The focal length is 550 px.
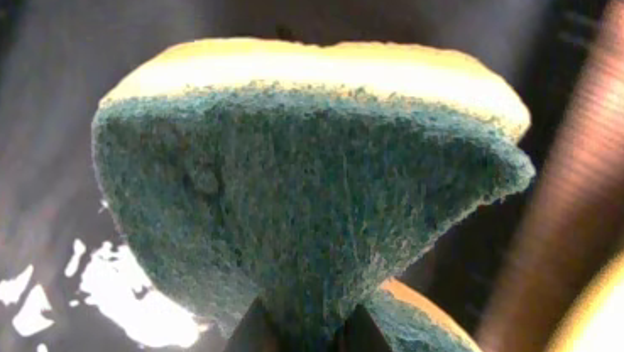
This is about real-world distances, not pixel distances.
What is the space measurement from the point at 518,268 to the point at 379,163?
0.535 ft

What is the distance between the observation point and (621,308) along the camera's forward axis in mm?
218

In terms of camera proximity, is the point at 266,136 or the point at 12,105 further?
the point at 12,105

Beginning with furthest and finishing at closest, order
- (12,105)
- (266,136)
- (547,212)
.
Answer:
(547,212) > (12,105) > (266,136)

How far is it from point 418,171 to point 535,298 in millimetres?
169

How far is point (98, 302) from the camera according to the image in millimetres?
204

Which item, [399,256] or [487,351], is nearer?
[399,256]

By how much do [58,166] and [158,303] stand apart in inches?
2.42

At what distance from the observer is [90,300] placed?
20.3cm

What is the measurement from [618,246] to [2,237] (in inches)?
9.23

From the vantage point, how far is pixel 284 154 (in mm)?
78

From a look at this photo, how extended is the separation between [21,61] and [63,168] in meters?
0.04

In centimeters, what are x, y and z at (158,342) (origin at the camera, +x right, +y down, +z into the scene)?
(-5.7, 6.2, 20.9)

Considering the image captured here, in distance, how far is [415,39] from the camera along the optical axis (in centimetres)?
19.8

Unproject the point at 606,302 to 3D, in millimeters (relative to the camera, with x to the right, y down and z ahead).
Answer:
(114, 48, 216)

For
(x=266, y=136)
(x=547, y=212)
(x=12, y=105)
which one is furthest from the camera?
(x=547, y=212)

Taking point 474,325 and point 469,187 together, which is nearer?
point 469,187

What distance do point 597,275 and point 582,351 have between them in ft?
0.10

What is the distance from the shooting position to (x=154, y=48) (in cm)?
18.8

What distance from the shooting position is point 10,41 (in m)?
0.18

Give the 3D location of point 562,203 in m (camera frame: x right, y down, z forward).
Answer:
(0.098, 0.011, 0.217)

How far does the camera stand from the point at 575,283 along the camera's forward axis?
0.22m

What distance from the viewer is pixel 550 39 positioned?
0.20 m
